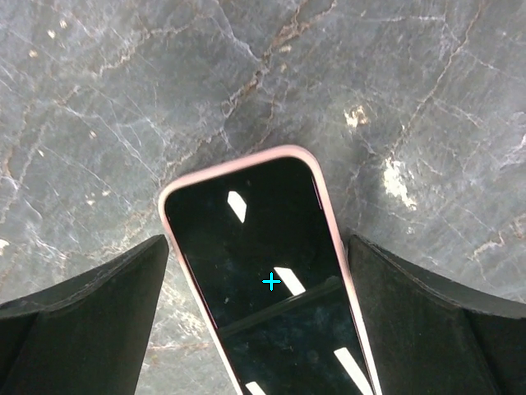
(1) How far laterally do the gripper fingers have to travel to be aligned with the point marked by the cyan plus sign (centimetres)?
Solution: 0.7 cm right
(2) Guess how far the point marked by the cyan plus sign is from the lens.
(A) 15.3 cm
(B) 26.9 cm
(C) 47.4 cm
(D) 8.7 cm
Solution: A
